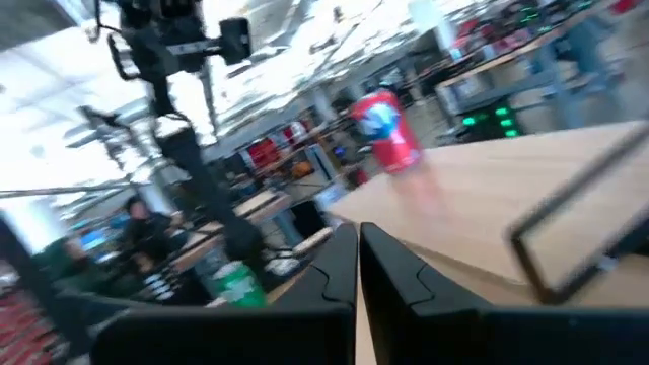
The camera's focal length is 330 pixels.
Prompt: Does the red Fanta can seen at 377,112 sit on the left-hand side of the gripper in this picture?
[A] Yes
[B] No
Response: B

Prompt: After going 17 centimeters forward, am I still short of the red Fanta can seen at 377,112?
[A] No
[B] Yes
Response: B

